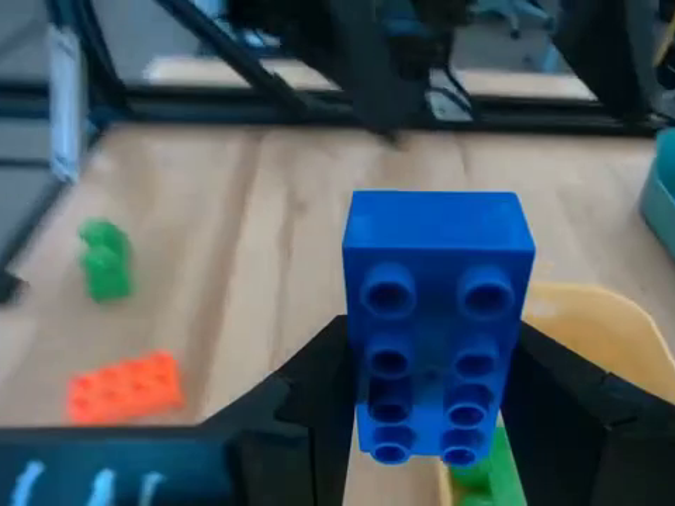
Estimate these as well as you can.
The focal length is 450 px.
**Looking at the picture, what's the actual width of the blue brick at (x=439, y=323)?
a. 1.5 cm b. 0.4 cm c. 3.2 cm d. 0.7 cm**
c. 3.2 cm

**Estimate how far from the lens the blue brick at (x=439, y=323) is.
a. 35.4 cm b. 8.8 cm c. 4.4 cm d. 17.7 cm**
b. 8.8 cm

